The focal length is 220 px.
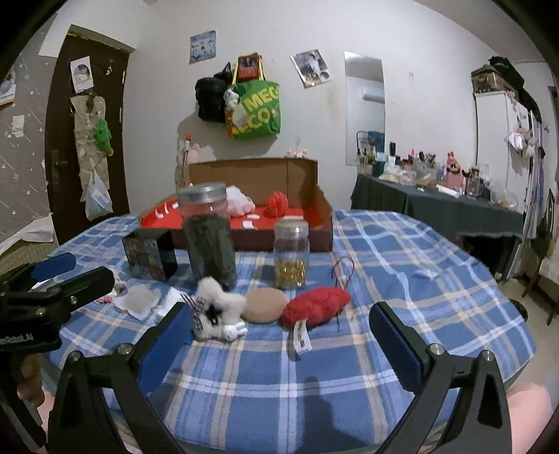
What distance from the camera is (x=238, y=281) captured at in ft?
0.894

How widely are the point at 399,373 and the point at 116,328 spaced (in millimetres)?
259

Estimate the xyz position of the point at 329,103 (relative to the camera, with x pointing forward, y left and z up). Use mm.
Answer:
(1182, -332, 927)

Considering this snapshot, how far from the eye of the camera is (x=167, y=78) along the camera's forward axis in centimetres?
108.2

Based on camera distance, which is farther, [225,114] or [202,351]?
[225,114]

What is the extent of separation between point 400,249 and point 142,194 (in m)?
1.789

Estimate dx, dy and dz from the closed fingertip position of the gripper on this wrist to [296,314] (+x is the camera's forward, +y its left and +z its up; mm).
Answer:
(59, -14, -29)

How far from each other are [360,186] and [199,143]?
113.8 cm

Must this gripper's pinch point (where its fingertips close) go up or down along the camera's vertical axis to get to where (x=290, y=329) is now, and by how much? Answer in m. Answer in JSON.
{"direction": "down", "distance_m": 0.047}

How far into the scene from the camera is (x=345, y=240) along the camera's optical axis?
15.51 inches

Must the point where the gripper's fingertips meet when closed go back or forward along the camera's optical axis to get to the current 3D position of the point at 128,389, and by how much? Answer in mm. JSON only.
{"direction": "back", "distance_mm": 88}

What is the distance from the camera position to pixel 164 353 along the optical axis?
73 millimetres

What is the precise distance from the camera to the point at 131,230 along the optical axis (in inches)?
17.83

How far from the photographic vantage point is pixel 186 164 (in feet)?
4.120

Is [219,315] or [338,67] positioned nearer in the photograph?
[219,315]

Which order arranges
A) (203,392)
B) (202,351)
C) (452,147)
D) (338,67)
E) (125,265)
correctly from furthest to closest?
(452,147)
(338,67)
(125,265)
(202,351)
(203,392)

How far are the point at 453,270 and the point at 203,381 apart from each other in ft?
1.166

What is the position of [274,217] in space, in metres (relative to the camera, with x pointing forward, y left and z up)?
(0.514, 0.014, 0.060)

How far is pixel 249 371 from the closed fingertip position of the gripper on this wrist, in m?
0.077

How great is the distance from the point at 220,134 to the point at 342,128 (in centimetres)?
82.4

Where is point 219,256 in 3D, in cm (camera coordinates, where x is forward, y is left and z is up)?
(23.2, 6.7, -1.5)

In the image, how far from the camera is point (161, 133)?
1.266 m

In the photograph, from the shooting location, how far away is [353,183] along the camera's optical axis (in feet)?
4.604

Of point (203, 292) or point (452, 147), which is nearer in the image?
point (203, 292)

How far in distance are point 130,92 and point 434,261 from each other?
6.902 feet

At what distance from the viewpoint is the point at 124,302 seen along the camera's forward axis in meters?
0.208

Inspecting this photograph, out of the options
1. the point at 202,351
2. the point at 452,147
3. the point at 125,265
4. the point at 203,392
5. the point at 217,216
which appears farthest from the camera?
the point at 452,147
